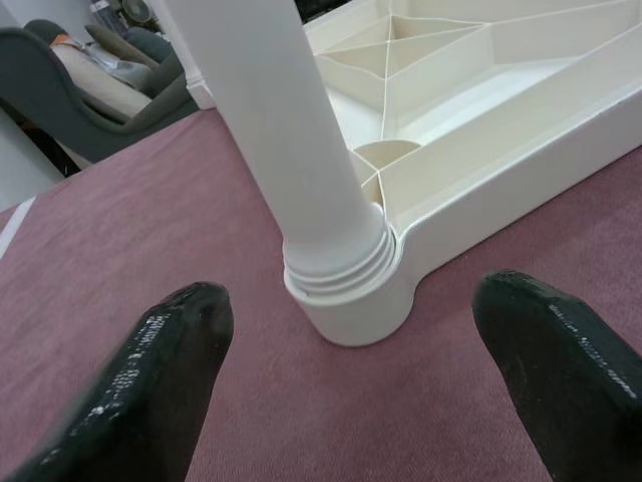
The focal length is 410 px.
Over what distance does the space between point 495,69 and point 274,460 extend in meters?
0.343

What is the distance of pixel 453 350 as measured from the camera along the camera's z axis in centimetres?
17.2

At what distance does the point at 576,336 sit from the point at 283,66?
110mm

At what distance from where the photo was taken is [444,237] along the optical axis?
8.00 inches

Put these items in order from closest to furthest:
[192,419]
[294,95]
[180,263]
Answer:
[192,419]
[294,95]
[180,263]

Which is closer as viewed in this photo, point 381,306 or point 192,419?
point 192,419

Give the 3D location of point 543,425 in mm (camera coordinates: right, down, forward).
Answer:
(40, 33, 75)

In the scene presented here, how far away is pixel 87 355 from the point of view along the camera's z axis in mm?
256

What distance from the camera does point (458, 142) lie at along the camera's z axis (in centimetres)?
23.8

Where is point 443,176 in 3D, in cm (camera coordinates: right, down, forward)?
(6.9, -3.9, 24.0)

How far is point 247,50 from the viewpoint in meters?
0.124

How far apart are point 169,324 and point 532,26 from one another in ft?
1.227

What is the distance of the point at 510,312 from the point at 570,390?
0.021 m

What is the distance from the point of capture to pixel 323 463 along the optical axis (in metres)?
0.158

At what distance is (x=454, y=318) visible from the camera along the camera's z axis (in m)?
0.183

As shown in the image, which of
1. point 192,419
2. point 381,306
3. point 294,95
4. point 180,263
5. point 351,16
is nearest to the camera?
point 192,419

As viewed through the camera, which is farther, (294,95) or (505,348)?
(294,95)

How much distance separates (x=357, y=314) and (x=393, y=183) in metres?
0.092

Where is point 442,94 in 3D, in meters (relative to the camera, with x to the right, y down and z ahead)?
(0.099, -0.125, 0.346)

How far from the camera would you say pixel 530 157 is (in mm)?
198

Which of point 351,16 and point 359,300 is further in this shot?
point 351,16

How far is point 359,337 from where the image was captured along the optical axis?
0.184m

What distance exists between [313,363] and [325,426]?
0.101ft
